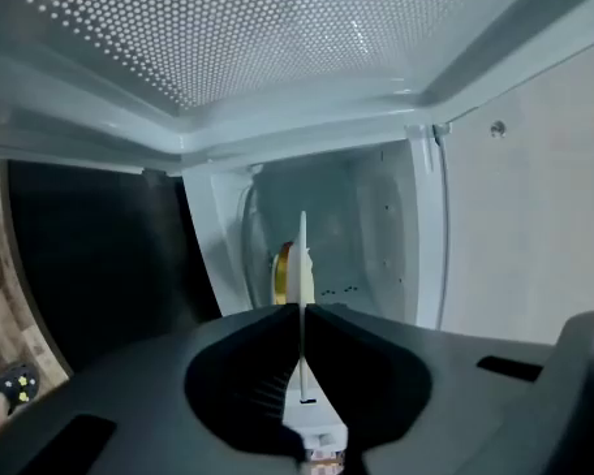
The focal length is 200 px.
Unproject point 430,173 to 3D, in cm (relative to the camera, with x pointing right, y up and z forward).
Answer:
(11.5, 5.2, 14.3)

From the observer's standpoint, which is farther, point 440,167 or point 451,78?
point 440,167

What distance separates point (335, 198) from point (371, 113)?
0.32 m

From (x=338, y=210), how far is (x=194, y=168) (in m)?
0.32

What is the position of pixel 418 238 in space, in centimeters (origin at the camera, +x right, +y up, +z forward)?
(11.0, -0.3, 16.2)

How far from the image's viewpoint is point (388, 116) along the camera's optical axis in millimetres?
98

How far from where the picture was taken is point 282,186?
1.312 ft

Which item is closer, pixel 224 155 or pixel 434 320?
pixel 224 155

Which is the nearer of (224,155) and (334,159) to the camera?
(224,155)

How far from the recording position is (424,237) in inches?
6.32

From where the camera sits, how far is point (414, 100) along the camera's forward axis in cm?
8.5

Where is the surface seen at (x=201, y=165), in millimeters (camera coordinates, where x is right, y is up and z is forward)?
(-80, 58, 147)

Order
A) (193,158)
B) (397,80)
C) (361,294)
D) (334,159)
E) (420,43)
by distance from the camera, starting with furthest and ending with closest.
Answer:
(361,294), (334,159), (193,158), (397,80), (420,43)

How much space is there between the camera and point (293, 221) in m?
0.42

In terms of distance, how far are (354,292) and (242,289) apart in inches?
11.81

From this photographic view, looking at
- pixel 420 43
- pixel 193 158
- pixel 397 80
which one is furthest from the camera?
pixel 193 158

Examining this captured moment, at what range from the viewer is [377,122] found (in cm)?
10.9

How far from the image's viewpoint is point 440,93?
0.242 feet

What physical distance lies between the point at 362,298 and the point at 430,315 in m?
0.21

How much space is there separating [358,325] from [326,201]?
0.36 metres

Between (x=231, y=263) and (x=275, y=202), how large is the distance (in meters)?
0.25

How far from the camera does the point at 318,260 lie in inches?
17.89

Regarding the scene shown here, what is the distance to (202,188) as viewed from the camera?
0.511 feet
